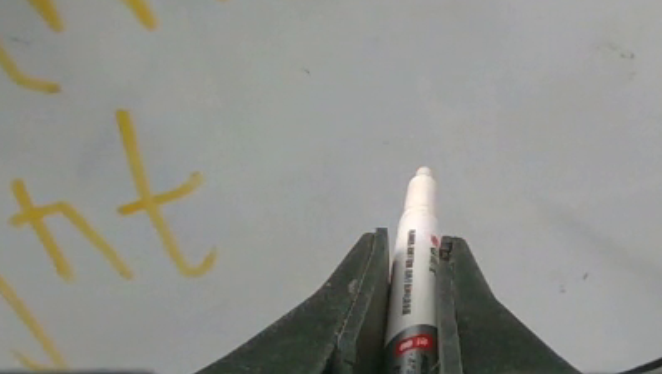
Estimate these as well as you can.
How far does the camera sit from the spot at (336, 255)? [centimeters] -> approx. 26.6 cm
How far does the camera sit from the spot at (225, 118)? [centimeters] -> approx. 23.3 cm
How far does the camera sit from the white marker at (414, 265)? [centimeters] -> approx. 14.0 cm
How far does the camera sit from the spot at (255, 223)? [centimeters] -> approx. 25.5 cm
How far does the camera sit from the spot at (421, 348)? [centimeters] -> approx. 11.5 cm
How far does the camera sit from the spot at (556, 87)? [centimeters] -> approx. 23.4 cm
